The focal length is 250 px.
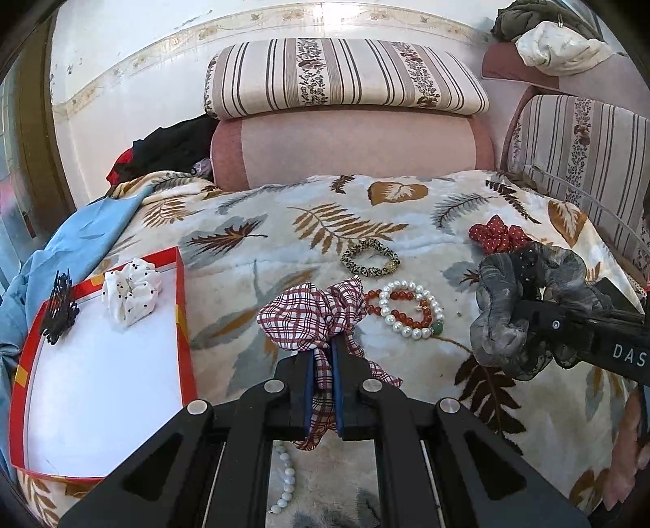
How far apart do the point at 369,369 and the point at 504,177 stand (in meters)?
0.708

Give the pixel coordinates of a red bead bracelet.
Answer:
[406, 315]

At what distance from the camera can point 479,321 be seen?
128mm

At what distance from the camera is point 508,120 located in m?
0.499

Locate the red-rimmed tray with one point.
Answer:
(181, 293)

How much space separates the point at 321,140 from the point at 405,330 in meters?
0.495

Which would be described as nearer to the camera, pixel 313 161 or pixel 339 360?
pixel 339 360

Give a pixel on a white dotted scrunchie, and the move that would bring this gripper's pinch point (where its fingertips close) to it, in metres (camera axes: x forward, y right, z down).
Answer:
(130, 297), offset (0.071, -0.199, -0.009)

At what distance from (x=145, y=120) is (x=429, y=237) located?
40.36 inches

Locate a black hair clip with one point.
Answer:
[61,307]

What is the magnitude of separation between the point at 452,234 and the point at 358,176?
293 millimetres

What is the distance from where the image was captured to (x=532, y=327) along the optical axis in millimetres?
101

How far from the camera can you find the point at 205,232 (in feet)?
1.202

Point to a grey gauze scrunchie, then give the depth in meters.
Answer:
(500,313), 0.119 meters

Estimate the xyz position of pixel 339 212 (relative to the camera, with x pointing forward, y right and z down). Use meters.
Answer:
(0.386, 0.025, -0.094)

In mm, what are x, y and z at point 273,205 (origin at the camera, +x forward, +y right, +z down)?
(423, -88, -117)

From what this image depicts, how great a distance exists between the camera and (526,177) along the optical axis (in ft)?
1.563

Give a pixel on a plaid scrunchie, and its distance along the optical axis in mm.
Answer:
[315,321], 109 mm

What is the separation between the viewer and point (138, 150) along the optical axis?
0.590 meters

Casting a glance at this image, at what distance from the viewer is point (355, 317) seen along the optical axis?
0.405 feet

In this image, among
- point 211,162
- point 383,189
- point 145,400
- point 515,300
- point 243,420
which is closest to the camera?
point 243,420

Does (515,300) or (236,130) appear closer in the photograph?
(515,300)
